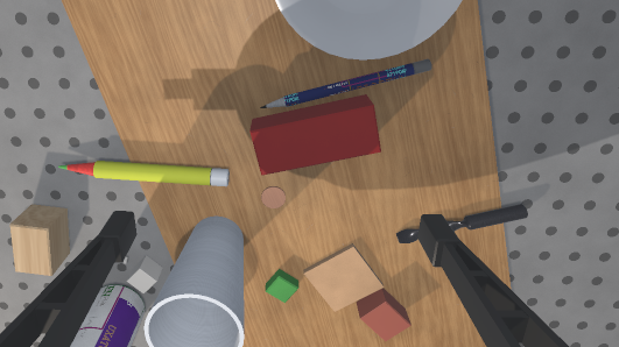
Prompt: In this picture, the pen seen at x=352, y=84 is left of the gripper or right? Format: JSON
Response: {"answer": "right"}

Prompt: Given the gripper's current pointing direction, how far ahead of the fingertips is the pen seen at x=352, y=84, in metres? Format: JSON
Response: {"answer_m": 0.194}

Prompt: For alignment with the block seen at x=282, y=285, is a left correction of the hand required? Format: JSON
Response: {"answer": false}

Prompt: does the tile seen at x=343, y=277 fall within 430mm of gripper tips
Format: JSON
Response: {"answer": true}

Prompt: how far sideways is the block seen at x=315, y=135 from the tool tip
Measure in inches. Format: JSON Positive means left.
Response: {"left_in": -1.2}

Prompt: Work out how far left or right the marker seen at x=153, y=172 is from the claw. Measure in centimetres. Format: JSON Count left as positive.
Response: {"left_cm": 10.1}

